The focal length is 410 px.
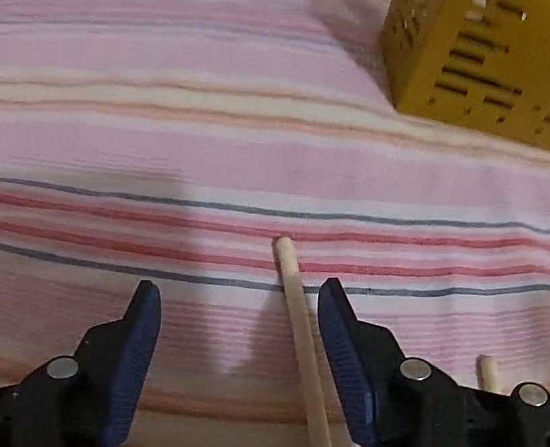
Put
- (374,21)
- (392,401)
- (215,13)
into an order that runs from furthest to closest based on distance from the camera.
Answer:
(374,21) > (215,13) > (392,401)

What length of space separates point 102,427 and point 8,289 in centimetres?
8.6

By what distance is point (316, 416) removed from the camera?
122 mm

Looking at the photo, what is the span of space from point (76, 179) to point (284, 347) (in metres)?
0.10

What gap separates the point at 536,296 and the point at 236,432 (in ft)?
0.44

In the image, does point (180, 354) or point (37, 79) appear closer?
point (180, 354)

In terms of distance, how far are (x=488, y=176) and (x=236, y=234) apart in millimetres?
128

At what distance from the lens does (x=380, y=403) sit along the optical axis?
7.5 centimetres

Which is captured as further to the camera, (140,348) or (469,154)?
(469,154)

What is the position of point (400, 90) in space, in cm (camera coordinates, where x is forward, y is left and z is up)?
(19.6, -6.5, 6.6)

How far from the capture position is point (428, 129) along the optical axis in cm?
19.7

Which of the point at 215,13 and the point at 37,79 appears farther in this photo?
the point at 215,13

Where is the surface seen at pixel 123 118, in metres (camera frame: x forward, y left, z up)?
(0.170, 0.067, 0.046)

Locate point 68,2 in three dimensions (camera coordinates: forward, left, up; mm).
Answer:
(213, 130, 140)

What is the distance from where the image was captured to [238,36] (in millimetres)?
212

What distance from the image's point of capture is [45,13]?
20.4cm

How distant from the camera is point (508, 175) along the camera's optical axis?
0.19 meters

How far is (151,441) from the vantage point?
0.11 meters

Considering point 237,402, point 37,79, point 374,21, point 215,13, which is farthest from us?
point 374,21

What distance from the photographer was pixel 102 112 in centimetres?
17.0

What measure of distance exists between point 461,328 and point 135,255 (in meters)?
0.12

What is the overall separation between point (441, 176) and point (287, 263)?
0.284ft

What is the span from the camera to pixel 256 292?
0.14 meters
